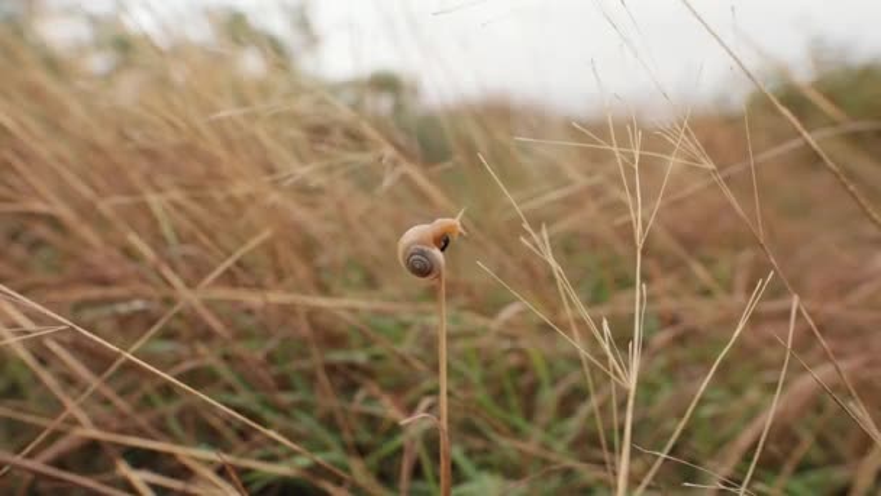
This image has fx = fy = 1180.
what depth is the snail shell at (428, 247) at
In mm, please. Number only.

270

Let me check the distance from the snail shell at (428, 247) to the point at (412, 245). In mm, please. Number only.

4

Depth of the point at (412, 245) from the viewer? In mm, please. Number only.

270

